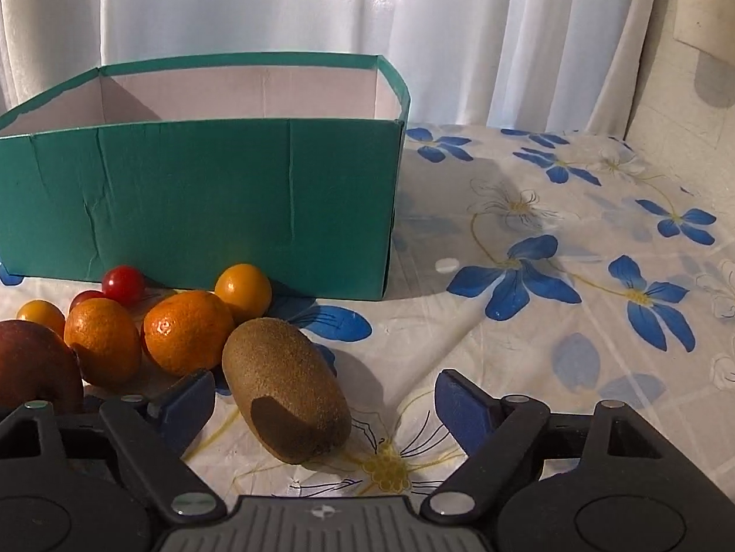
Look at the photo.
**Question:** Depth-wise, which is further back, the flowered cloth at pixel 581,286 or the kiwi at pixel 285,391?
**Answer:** Farther: the flowered cloth

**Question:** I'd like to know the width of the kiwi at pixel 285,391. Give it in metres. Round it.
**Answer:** Around 0.04 metres across.

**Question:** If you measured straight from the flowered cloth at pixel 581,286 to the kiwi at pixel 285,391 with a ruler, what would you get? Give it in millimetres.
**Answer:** 222 millimetres or so.

